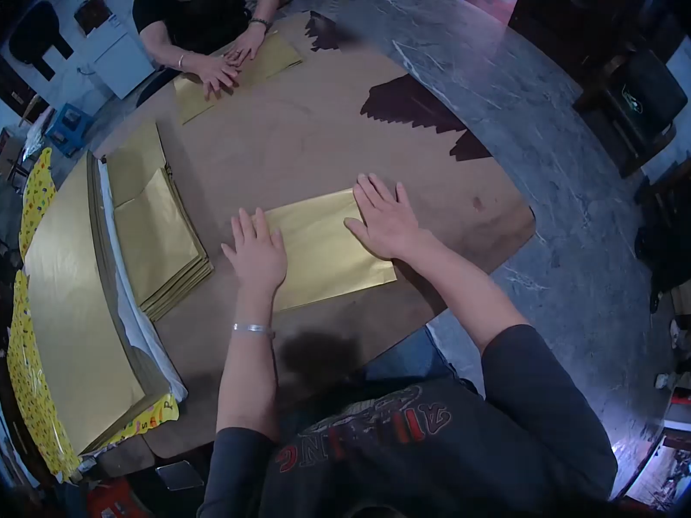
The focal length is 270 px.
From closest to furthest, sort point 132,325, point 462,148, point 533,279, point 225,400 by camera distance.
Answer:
1. point 225,400
2. point 132,325
3. point 462,148
4. point 533,279

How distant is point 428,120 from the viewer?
47.8cm

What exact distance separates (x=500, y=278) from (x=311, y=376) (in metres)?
0.855

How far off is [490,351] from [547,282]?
0.877 metres

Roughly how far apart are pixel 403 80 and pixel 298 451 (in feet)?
2.282

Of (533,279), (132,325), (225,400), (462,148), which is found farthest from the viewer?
(533,279)

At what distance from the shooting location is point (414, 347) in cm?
43.9

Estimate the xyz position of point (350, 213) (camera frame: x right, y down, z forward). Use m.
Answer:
(0.009, -0.076, 0.438)

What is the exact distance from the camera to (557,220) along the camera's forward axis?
0.916m

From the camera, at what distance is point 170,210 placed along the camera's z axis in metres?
0.433

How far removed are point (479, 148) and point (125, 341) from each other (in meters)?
0.770

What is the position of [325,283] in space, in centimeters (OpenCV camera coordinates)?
(-3.2, 3.8, 41.1)

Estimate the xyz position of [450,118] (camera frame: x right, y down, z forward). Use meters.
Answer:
(0.222, -0.302, 0.478)

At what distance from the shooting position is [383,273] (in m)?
0.415

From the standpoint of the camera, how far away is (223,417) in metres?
0.273

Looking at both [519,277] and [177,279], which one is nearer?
[177,279]

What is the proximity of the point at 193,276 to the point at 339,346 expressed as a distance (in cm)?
28.2

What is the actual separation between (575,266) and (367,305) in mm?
1068

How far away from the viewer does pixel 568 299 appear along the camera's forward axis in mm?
819

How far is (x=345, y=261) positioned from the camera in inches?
16.44

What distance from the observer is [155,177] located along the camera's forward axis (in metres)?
0.451

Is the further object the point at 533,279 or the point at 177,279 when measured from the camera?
the point at 533,279

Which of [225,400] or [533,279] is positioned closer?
[225,400]
